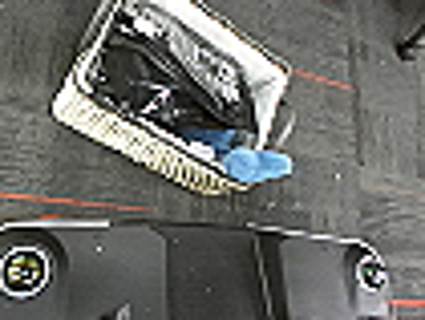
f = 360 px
I want to know how far point (293, 144) is from the basket located at (171, 86). No need to be exact. Say it as you would aloud.
fifty-four centimetres
Could you tell me how far apart point (423, 273) and point (357, 90) really are? No need to be exact. Say it as you would aloud.
fifty-nine centimetres
quick q: point (354, 79) under 200 centimetres from the cam? Reply YES or NO.
YES
Please compare the basket located at (171, 86) and point (159, 204) and say which is nearer to the camera.
the basket located at (171, 86)
Find the distance between point (253, 160) and the camera. No need to be exact. Say it as you would aloud.
sixty-two centimetres
Figure out whether point (208, 107) or point (423, 273) is nearer the camera.
point (208, 107)
Say which is nearer to the lens: point (357, 90) or point (293, 144).
point (293, 144)
